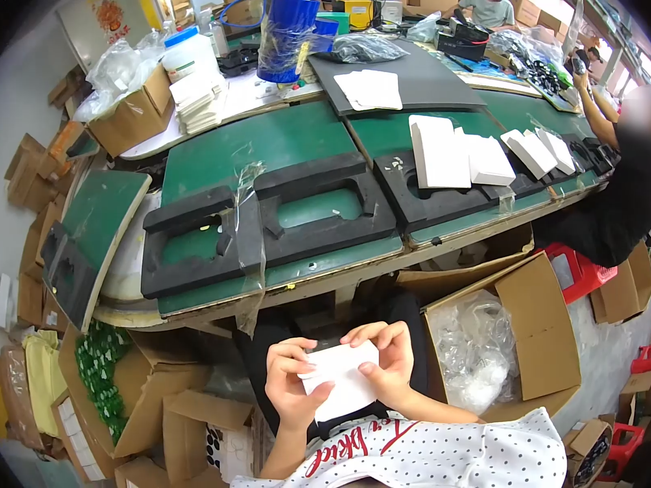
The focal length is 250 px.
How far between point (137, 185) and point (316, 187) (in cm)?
42.4

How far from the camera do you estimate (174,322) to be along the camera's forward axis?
415mm

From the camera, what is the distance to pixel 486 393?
0.660 metres

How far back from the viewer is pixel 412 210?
334mm

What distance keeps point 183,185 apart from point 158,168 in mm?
220

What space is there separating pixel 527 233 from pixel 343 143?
1.079 m

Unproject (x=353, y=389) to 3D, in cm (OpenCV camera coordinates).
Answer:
(3.1, 16.4, 24.8)

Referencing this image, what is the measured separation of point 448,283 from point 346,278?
1.206 feet

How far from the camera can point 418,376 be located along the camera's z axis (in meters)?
0.483

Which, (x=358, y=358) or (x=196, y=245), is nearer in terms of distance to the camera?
(x=358, y=358)

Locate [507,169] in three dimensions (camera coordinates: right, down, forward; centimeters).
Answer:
(31.3, -13.3, 33.2)

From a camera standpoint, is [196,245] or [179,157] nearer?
[196,245]

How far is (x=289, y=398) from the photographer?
0.712ft

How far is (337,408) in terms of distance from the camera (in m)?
0.260

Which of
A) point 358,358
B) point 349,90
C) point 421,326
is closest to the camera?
point 358,358

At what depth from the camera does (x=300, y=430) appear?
23.2 centimetres

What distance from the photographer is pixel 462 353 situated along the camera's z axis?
0.806 meters

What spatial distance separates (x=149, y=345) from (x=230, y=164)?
0.699 m

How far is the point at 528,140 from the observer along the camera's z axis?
1.235ft

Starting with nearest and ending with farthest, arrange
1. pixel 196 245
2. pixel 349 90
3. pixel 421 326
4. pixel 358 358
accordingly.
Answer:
pixel 358 358
pixel 196 245
pixel 349 90
pixel 421 326

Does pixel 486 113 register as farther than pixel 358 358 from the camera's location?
Yes

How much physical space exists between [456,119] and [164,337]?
1.120 metres

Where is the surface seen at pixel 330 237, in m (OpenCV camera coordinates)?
(0.006, -0.009, 0.331)
